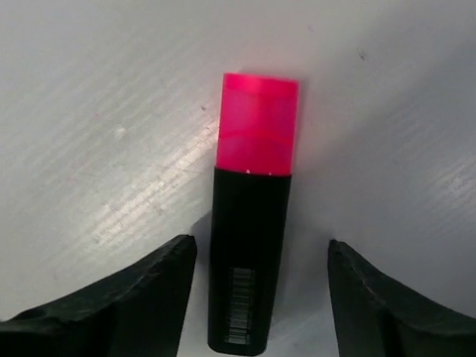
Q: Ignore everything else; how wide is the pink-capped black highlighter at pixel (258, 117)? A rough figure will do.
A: 3 centimeters
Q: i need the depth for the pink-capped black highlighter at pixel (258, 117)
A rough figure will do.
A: 13 centimeters
